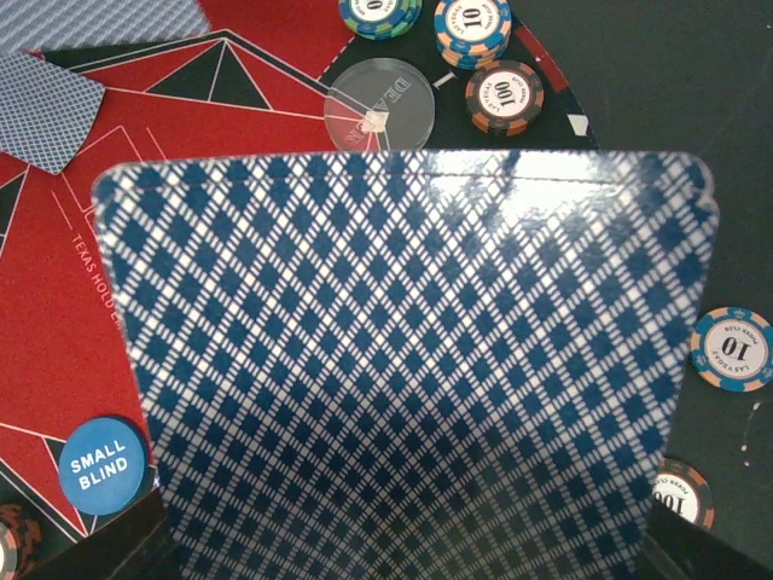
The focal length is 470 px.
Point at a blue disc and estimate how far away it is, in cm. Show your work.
Location: (103, 459)
Opposite edges: (90, 514), (114, 418)
Span in pixels = sqrt((114 - 90)^2 + (514 - 418)^2) = 99 px
True span ≈ 4.9 cm
Depth = focal length * true span / span in pixels = 470 * 4.9 / 99 = 23.3 cm
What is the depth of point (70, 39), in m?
0.29
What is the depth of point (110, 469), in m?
0.24
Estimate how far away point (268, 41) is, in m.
0.28
